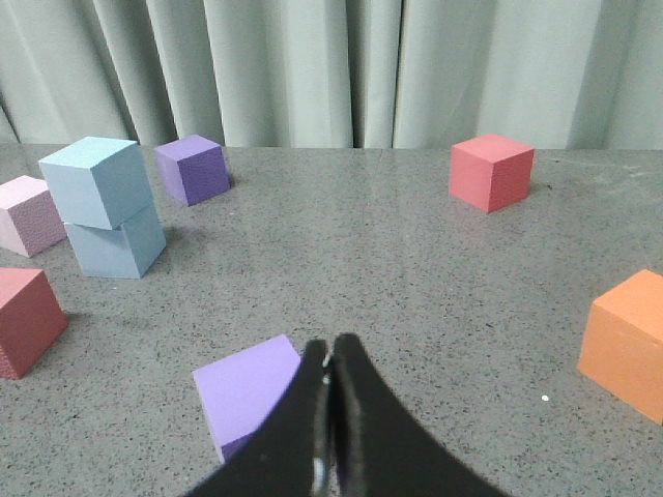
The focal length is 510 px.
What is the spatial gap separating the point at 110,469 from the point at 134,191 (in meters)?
0.245

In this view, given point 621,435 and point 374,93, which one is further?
point 374,93

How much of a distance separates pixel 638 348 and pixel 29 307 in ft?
1.411

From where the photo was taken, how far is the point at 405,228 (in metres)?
0.539

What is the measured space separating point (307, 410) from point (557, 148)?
694 mm

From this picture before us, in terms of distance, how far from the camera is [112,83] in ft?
2.577

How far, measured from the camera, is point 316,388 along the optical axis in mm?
90

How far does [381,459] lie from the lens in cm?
6.9

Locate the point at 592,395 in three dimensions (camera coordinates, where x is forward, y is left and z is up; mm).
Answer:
(345, -177, -106)

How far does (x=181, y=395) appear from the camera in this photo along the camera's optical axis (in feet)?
1.213

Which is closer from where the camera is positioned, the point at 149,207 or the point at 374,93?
the point at 149,207

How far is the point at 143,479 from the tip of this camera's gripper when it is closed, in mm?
259

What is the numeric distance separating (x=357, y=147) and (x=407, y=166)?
121 millimetres

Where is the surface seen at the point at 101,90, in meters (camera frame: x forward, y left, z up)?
(0.776, 0.343, 0.220)

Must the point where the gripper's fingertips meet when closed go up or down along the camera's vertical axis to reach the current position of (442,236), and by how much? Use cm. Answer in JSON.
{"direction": "up", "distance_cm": 3.2}

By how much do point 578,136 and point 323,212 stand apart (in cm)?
36.9

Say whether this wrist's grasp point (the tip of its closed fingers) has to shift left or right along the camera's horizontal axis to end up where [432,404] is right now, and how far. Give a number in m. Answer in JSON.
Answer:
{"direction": "right", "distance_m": 0.068}

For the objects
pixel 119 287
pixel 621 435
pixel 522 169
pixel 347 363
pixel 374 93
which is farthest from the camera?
pixel 374 93

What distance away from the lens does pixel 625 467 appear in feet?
0.985

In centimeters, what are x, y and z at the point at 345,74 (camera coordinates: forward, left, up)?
(69.7, -2.3, 22.2)

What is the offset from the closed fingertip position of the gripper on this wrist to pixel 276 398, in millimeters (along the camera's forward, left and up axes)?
(168, 32, -58)

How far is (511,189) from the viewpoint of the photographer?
1.822 ft

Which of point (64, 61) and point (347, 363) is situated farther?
point (64, 61)

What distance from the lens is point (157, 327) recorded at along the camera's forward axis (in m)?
0.434

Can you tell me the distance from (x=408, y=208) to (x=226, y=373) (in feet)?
1.085

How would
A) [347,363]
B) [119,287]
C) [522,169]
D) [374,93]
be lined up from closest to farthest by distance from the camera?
1. [347,363]
2. [119,287]
3. [522,169]
4. [374,93]

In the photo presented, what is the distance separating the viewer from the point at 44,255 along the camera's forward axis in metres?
0.544
